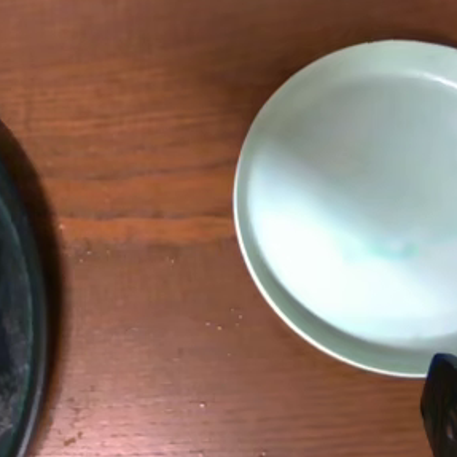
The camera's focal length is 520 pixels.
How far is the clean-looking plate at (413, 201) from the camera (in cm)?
30.0
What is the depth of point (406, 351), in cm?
28.5
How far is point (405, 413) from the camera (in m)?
0.285
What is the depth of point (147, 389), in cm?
30.3
